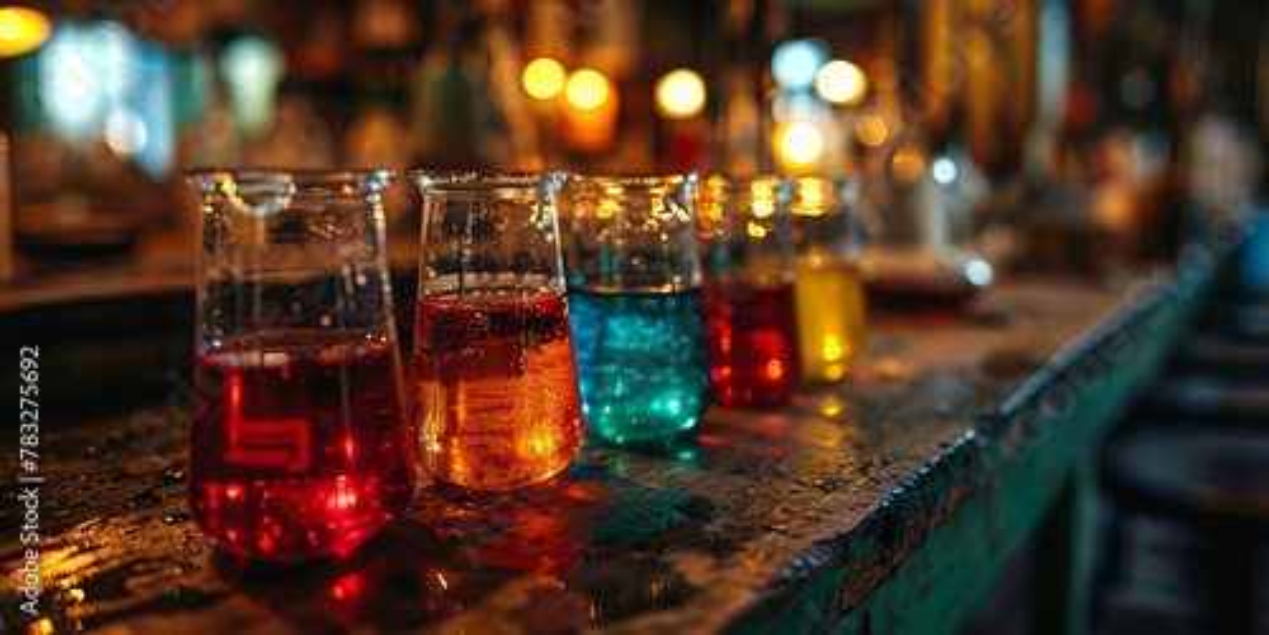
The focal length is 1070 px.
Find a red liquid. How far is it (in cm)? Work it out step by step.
Location: (298, 443)
Opposite edges: (242, 552), (356, 331)
Apparent size = √((356 - 242)² + (552 - 331)²) = 249 px
Actual size ≈ 6.5 cm
Depth = focal length · actual size / apparent size = 1070 · 6.5 / 249 = 27.9 cm
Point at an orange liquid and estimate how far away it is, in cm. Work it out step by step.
Location: (496, 389)
Opposite edges: (488, 290), (503, 488)
Apparent size = √((503 - 488)² + (488 - 290)²) = 199 px
Actual size ≈ 5.9 cm
Depth = focal length · actual size / apparent size = 1070 · 5.9 / 199 = 31.7 cm
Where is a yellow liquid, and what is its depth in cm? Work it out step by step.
Location: (828, 318)
Opposite edges: (828, 265), (831, 379)
Apparent size = √((831 - 828)² + (379 - 265)²) = 114 px
Actual size ≈ 5.3 cm
Depth = focal length · actual size / apparent size = 1070 · 5.3 / 114 = 49.7 cm
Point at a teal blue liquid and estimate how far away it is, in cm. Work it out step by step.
Location: (640, 361)
Opposite edges: (623, 293), (658, 435)
Apparent size = √((658 - 623)² + (435 - 293)²) = 146 px
Actual size ≈ 5.1 cm
Depth = focal length · actual size / apparent size = 1070 · 5.1 / 146 = 37.4 cm
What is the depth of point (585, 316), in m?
0.375
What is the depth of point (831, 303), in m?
0.491
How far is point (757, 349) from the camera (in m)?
0.432
